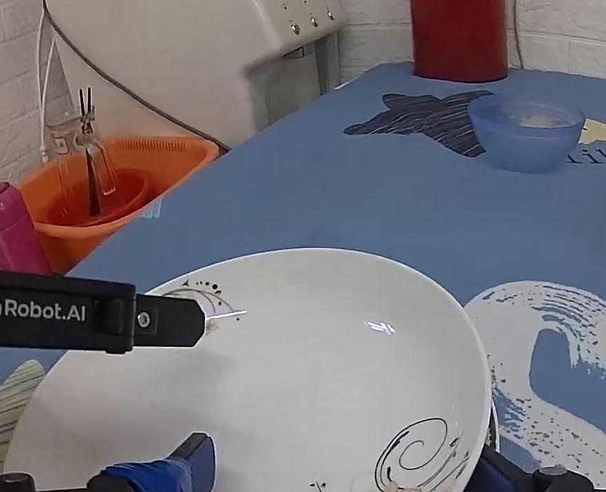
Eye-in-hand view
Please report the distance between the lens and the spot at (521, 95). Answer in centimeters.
roughly 59.9cm
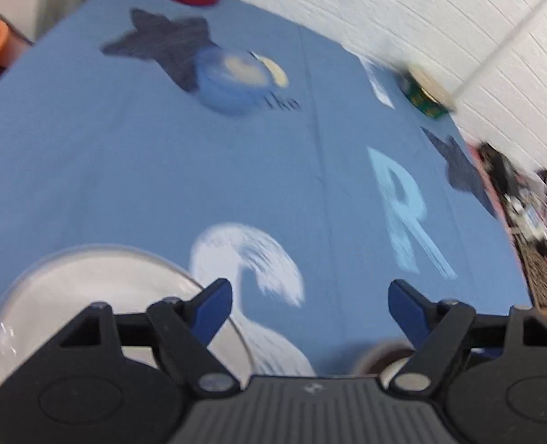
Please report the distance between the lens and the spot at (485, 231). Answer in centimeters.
roughly 53.0cm
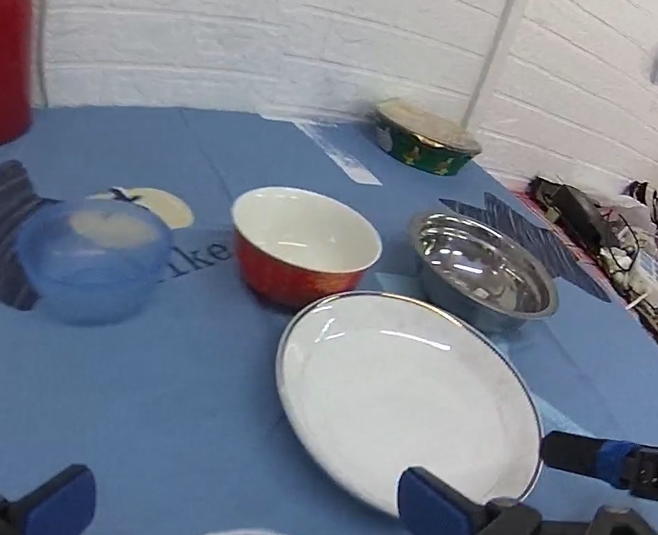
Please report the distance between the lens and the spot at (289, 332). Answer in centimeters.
roughly 30.8cm
